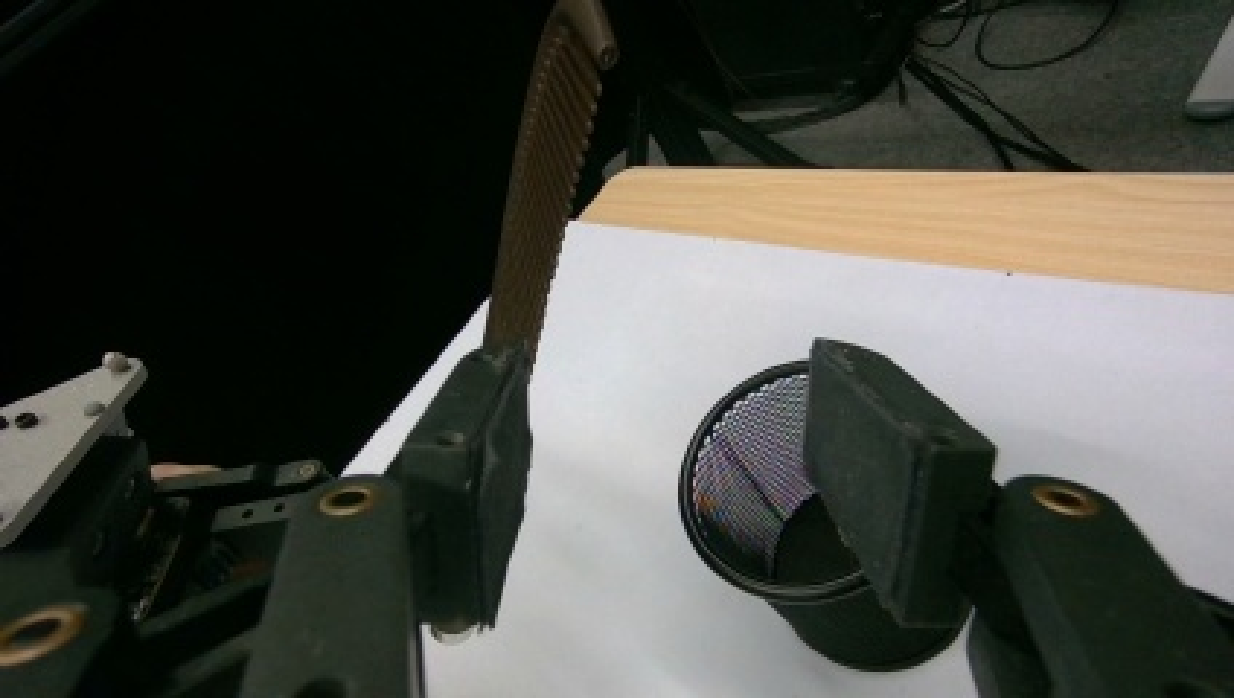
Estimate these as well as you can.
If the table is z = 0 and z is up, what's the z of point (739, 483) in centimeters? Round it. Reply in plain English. Its height is 8 centimeters.
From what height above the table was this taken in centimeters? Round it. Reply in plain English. The camera is at 31 centimeters.
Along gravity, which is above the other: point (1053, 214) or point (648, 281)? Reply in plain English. It's point (648, 281).
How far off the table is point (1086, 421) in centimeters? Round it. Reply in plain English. It's 2 centimeters up.
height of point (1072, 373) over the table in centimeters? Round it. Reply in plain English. It's 2 centimeters up.
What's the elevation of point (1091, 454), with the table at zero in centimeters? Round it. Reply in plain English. It's 2 centimeters up.
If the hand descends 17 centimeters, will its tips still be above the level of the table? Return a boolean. true
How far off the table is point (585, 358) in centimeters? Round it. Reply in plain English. Its height is 2 centimeters.
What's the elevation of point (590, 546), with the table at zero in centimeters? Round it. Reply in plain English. It's 2 centimeters up.
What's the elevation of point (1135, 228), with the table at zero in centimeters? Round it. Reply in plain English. It's 0 centimeters up.
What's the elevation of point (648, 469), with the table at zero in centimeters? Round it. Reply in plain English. It's 2 centimeters up.
